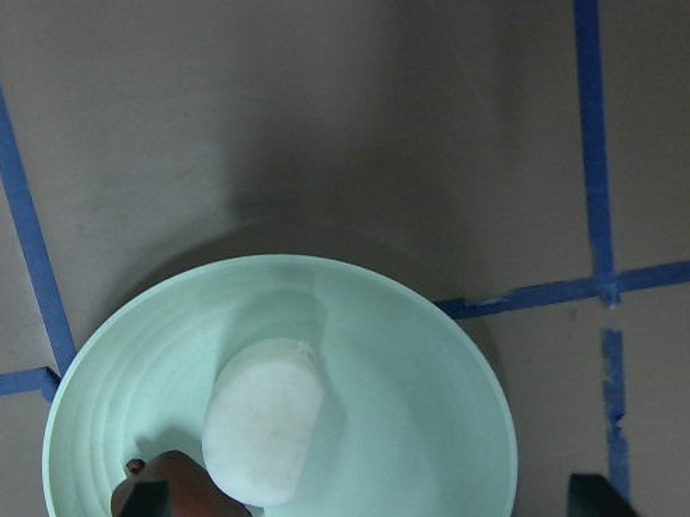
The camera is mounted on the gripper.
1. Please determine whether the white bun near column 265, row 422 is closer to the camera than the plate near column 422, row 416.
Yes
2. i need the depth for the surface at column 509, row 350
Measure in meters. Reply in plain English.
The range from the camera to the surface at column 509, row 350 is 0.298 meters.
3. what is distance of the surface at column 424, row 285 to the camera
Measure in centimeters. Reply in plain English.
The camera is separated from the surface at column 424, row 285 by 28.7 centimeters.
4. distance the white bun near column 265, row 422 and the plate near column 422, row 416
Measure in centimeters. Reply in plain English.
The estimated distance from the plate near column 422, row 416 to the white bun near column 265, row 422 is 8.0 centimeters.
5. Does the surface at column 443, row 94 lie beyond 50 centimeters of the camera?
No
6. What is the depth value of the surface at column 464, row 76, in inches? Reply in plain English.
The surface at column 464, row 76 appears at a camera distance of 10.5 inches.
